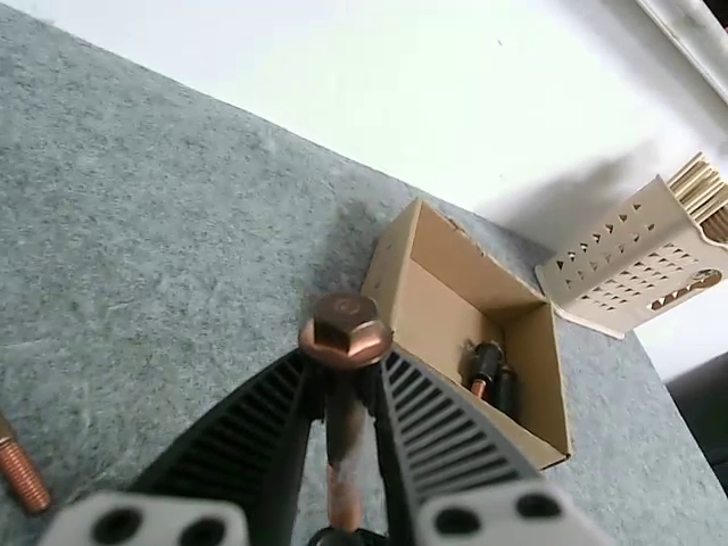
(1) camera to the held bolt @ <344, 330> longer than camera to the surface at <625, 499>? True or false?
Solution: false
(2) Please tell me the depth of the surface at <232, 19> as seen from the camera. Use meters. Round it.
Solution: Maybe 0.36 meters.
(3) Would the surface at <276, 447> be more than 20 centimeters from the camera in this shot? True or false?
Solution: false
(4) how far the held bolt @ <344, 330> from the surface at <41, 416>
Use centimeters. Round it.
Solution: 16 centimeters or so.
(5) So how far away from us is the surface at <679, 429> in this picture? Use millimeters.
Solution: Close to 572 millimeters.
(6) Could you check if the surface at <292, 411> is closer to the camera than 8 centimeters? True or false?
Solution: false
